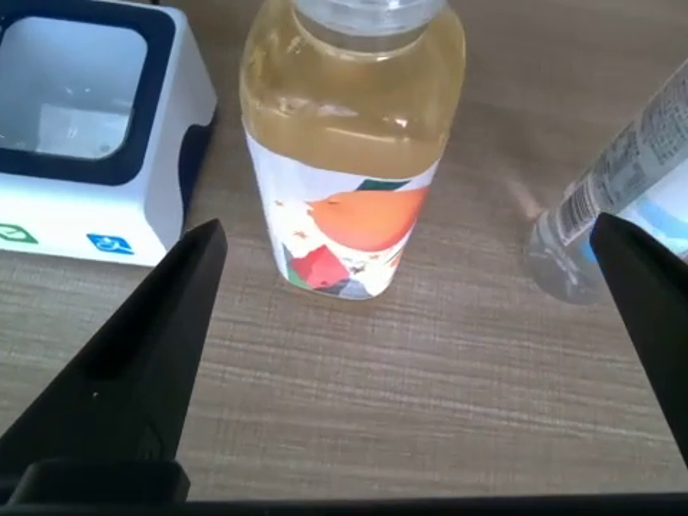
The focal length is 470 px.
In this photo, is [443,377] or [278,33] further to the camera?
[443,377]

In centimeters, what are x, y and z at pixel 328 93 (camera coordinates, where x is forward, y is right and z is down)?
(11.0, -0.3, -3.9)

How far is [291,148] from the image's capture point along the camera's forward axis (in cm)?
12.1

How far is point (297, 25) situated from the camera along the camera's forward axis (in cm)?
10.6

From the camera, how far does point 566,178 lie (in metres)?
0.271

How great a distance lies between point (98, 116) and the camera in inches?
8.10

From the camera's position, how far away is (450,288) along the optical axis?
9.55 inches

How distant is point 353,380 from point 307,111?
0.477 ft

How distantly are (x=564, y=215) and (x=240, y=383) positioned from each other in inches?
6.76

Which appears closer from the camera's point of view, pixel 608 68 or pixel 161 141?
pixel 161 141

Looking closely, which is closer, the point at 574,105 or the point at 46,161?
the point at 46,161

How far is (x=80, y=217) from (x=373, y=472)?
168 mm

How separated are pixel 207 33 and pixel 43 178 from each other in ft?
0.521

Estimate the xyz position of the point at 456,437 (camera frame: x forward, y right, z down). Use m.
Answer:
(0.214, 0.053, 0.084)

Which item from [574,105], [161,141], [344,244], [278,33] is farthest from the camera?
[574,105]

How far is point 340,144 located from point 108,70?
5.93 inches

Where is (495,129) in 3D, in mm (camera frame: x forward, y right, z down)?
(284, 94, -80)

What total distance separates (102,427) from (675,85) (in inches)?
7.17

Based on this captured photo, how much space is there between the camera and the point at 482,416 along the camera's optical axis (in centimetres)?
21.8

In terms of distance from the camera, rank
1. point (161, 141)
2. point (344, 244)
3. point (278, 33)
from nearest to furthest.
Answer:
point (278, 33) < point (344, 244) < point (161, 141)

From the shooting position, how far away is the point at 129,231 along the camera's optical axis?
0.681 ft

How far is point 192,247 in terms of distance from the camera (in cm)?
10.2

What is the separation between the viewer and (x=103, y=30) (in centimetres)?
21.6
